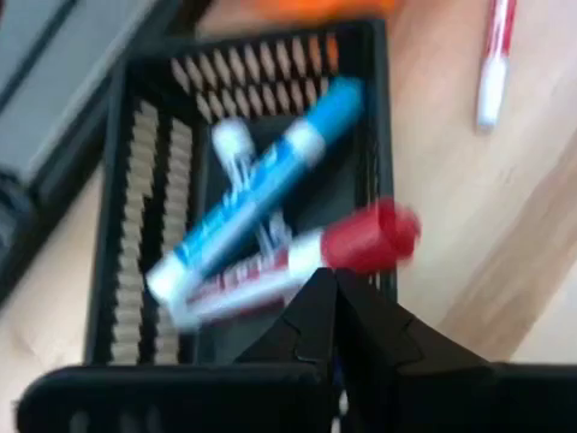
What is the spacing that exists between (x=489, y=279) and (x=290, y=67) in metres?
0.121

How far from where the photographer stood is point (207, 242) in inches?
6.11

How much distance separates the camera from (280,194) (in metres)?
0.157

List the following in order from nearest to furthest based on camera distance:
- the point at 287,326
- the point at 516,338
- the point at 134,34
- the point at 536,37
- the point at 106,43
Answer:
1. the point at 287,326
2. the point at 516,338
3. the point at 536,37
4. the point at 134,34
5. the point at 106,43

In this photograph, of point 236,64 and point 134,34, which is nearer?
point 236,64

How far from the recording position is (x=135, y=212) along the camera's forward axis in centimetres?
16.6

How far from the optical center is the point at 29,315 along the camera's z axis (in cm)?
22.0

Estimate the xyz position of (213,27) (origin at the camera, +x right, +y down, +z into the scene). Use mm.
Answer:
(-43, -108, 224)

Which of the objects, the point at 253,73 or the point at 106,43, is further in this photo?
the point at 106,43

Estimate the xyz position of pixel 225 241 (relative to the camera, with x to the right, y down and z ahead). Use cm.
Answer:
(-2.5, 1.0, 15.6)

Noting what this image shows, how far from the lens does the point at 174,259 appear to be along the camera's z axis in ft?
0.512

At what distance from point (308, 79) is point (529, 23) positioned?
0.354 ft

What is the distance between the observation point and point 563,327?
0.148 metres

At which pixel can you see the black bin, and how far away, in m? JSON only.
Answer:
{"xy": [239, 205], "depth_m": 0.156}

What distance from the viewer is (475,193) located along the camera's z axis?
0.550 feet

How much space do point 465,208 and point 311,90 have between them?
85mm

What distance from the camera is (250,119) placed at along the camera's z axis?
192 millimetres

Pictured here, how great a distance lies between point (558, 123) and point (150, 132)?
7.03 inches
